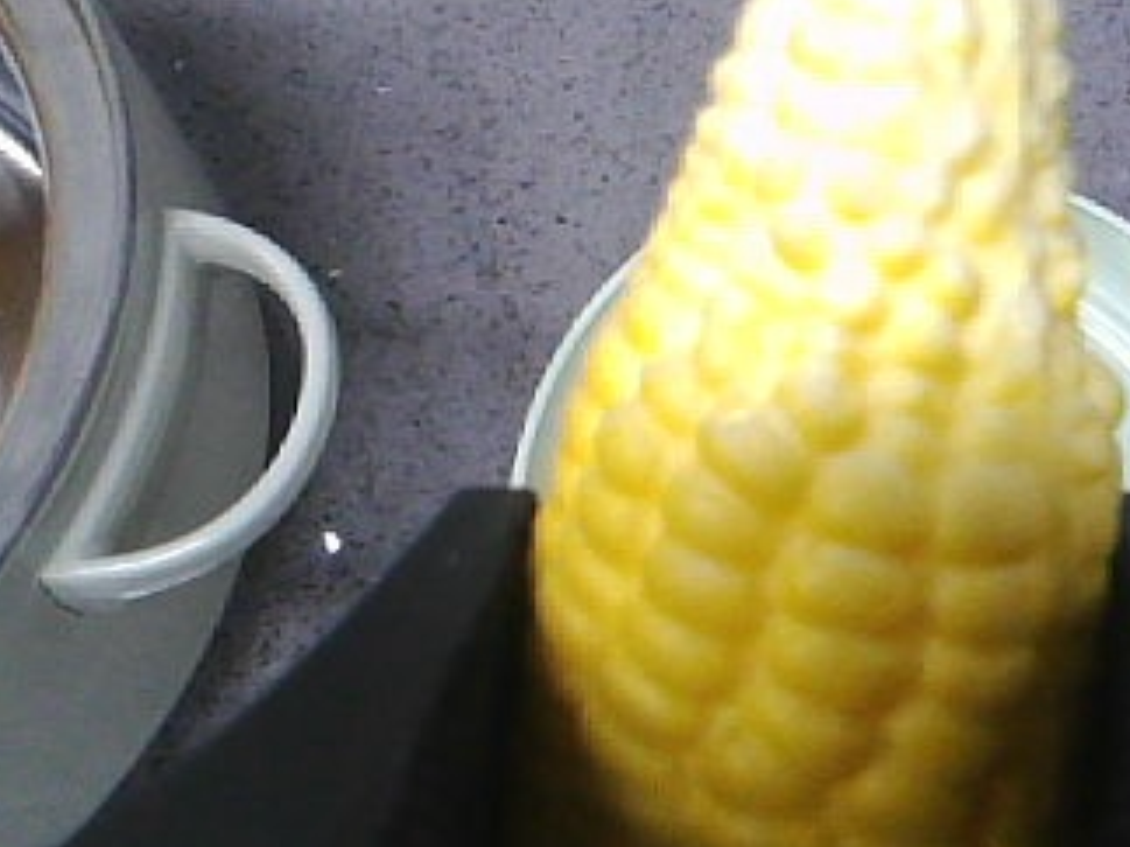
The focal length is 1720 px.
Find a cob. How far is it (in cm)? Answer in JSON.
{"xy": [823, 540], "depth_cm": 9.4}
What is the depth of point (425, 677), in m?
0.09
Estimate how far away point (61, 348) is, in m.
0.30
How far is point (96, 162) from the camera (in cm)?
31.3
